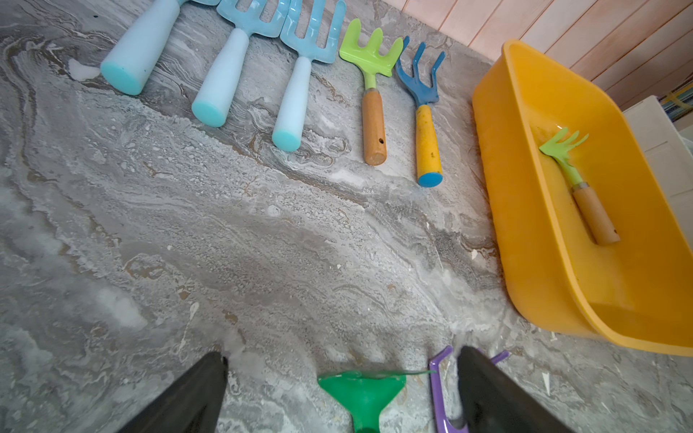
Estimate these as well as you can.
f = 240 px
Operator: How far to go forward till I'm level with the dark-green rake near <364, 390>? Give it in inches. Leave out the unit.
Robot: 1.6
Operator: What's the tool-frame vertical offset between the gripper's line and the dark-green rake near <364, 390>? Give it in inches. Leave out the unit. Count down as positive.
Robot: 3.5
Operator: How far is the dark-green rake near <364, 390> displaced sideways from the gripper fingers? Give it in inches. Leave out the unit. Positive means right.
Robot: 0.6
